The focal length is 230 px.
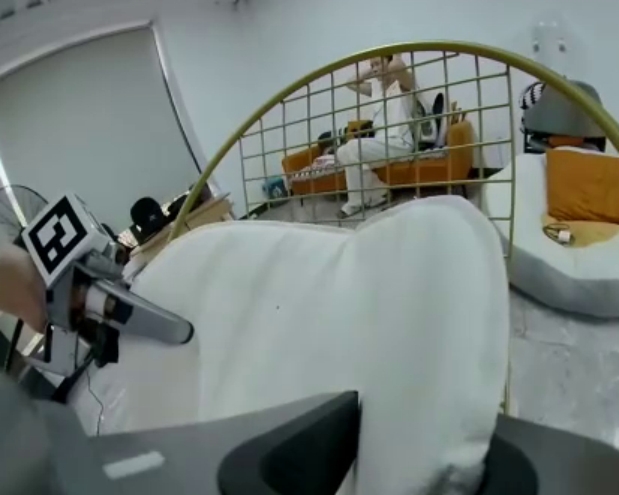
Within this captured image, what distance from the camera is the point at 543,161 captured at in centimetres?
70.6

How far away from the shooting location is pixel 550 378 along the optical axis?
326mm

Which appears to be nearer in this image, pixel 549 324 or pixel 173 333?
pixel 173 333

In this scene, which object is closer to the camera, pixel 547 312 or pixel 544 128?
pixel 547 312

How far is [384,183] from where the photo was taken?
1.747 metres

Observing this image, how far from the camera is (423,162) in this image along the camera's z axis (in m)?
1.446

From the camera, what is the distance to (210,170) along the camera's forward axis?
38.3 centimetres

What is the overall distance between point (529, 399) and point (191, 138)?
10.235ft

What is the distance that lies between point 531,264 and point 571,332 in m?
0.281

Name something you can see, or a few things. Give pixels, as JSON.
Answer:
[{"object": "cushion", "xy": [331, 309]}]

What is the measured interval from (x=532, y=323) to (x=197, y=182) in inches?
39.14

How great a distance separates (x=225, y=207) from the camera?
2.099m

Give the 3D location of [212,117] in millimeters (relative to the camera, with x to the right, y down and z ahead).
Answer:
(-1117, -1408, 2435)

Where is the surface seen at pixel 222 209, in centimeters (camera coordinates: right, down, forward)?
(-76.7, -33.9, 207.3)

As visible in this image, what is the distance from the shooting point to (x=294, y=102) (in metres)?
2.586

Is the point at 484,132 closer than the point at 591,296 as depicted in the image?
No

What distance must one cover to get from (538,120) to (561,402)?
1306 millimetres

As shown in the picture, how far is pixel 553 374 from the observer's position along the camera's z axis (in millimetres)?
329
